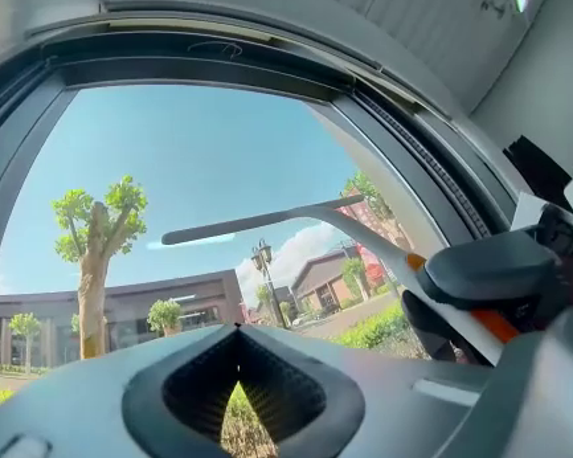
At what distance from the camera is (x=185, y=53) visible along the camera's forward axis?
0.28 meters

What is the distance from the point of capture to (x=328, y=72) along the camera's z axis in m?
0.48

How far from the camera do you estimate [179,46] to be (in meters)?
0.27

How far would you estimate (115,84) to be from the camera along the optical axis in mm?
288

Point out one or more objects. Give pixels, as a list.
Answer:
- blade (240, 221)
